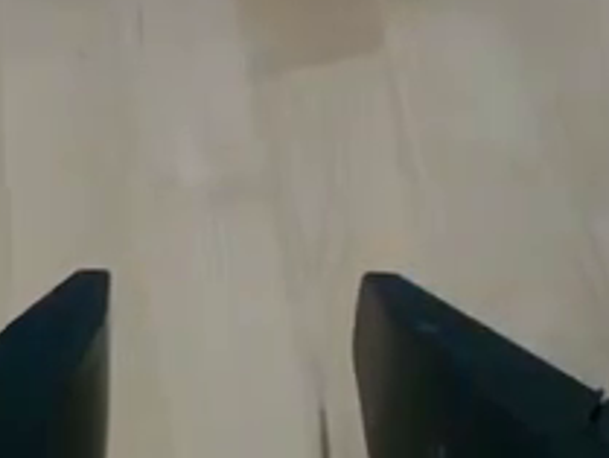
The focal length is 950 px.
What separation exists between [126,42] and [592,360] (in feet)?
0.608

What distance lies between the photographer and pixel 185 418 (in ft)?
0.994

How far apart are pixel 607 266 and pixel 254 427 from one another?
0.114 meters

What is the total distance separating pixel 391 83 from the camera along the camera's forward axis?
1.029 feet

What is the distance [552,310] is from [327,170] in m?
0.079

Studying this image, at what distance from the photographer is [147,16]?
0.336 m

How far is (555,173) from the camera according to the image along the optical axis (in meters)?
0.299

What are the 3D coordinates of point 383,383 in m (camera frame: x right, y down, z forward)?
(0.007, 0.015, 0.099)

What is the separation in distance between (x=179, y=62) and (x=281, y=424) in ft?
0.420

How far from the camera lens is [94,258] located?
0.320 metres

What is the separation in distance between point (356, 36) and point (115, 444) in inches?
6.16

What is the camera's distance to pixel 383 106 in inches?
12.31

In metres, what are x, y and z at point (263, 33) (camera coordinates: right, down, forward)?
(-0.015, -0.068, 0.326)

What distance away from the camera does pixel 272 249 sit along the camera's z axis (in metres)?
0.310

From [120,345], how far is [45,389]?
24.4 cm

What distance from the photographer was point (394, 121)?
311 millimetres

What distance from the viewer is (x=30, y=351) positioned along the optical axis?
3.14 inches

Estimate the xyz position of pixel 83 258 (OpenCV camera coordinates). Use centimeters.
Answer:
(-7.7, 1.0, 32.1)
